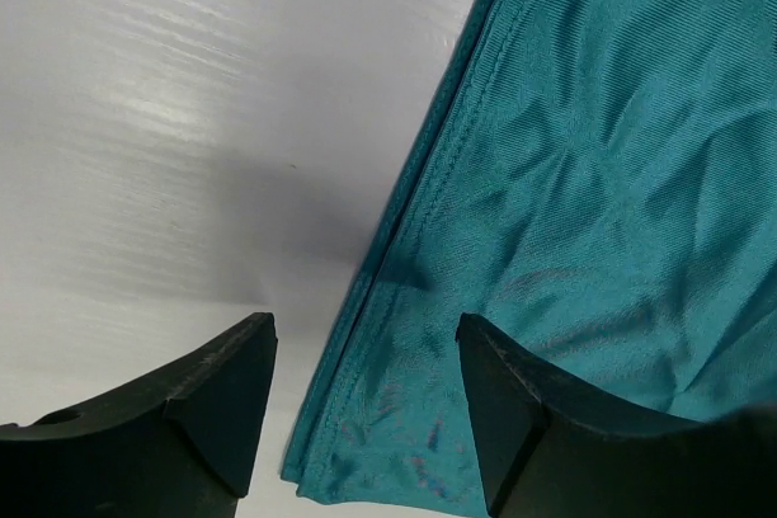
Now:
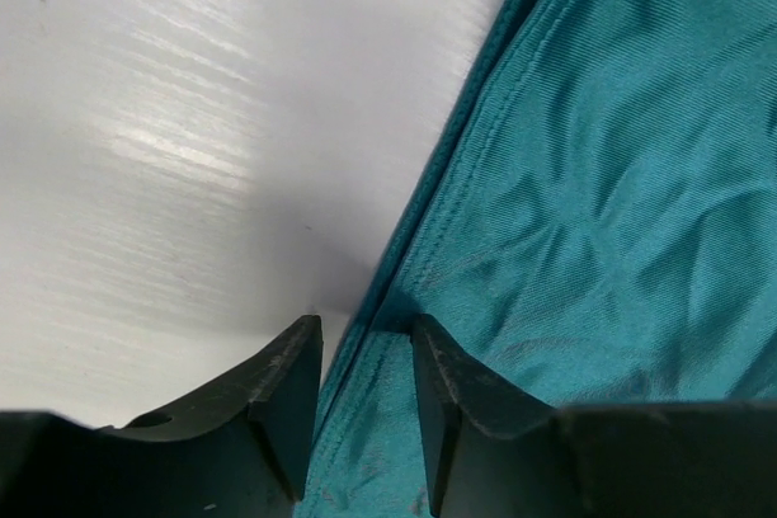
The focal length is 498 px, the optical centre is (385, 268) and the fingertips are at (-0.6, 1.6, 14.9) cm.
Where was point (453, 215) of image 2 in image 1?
[464, 142]
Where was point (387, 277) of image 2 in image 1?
[400, 208]
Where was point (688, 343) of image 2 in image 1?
[694, 270]
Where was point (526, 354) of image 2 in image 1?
[535, 286]
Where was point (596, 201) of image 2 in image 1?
[604, 126]
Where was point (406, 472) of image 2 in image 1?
[421, 408]
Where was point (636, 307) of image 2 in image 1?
[644, 235]
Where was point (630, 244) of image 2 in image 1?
[638, 170]
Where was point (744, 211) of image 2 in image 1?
[750, 133]
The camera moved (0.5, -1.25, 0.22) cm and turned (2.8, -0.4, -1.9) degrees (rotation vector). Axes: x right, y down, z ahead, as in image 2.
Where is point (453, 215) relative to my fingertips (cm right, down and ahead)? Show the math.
Match in image 1: (464, 142)
Lens distortion: small
Without the rotation = (464, 142) rotated by (-2.8, 0.4, 1.9) degrees = (470, 170)
Disparity in y = 170 - 215 = -45 px
Pixels from centre = 170 - 268 = -98 px
Depth = (focal length * move down - pixels from centre * move ahead) / disparity = (498 * (-1.25) - (-98) * 0.22) / (-45) = (-622.5 - (-21.56)) / (-45) = -600.94 / (-45) = 13.4 cm
Right of the camera = (x - centre x) * depth / focal length = (453 - 385) * 13.4 / 498 = 1.8 cm
Down from the camera = (y - centre y) * depth / focal length = (215 - 268) * 13.4 / 498 = -1.4 cm
From the fingertips = (right, down, depth) - fingertips = (1.8, -1.4, 13.4) - (-0.6, 1.6, 14.9) = (2.4, -3.0, -1.5) cm
If I closed now, would that point be between the fingertips? no
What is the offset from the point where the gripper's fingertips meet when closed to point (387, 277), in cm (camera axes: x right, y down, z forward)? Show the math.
Match in image 1: (400, 208)
Lens distortion: small
Without the rotation = (400, 208) rotated by (-2.8, 0.4, 1.9) degrees = (405, 233)
Disparity in y = 233 - 277 = -44 px
Pixels from centre = 233 - 268 = -35 px
Depth = (focal length * move down - pixels from centre * move ahead) / disparity = (498 * (-1.25) - (-35) * 0.22) / (-44) = (-622.5 - (-7.7)) / (-44) = -614.8 / (-44) = 14.0 cm
Right of the camera = (x - centre x) * depth / focal length = (387 - 385) * 14.0 / 498 = 0.1 cm
Down from the camera = (y - centre y) * depth / focal length = (277 - 268) * 14.0 / 498 = 0.3 cm
From the fingertips = (right, down, depth) - fingertips = (0.1, 0.3, 14.0) - (-0.6, 1.6, 14.9) = (0.7, -1.3, -0.9) cm
If I closed now, would that point be between the fingertips? maybe
